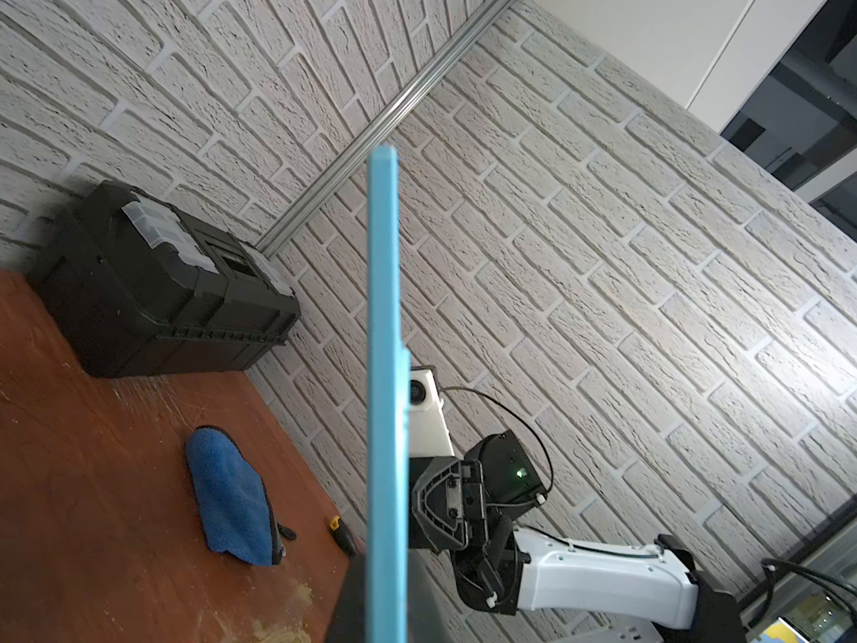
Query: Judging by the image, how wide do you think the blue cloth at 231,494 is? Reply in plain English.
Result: About 82 millimeters, judging by the image.
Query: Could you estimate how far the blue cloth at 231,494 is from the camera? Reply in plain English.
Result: Roughly 536 millimeters.
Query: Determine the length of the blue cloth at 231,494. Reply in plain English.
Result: close to 166 millimeters
